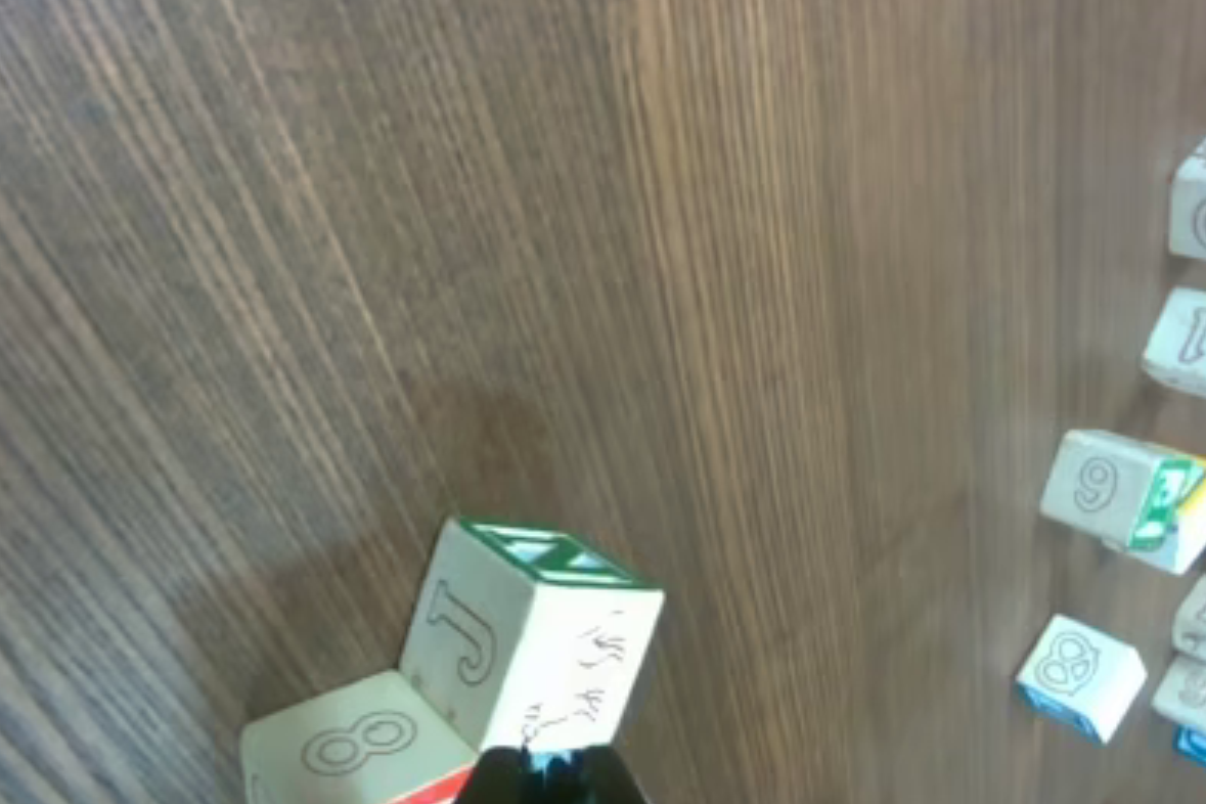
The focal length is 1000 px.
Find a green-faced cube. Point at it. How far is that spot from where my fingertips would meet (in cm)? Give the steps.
Where the fingertips would meet: pixel (549, 797), depth ~ 9.5 cm
Green-faced cube: pixel (1115, 489), depth ~ 30.7 cm
Ahead = object depth - fingertip depth = 30.7 - 9.5 = 21.2 cm
Right of the fingertips ~ 17.3 cm
Down from the fingertips ~ -2.0 cm
Straight-line distance = sqrt(ahead**2 + right**2 + down**2) = sqrt(21.2**2 + 17.3**2 + (-2.0)**2) = 27.4 cm
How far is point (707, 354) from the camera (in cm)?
20.2
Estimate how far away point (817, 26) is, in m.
0.191
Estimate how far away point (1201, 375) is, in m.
0.325
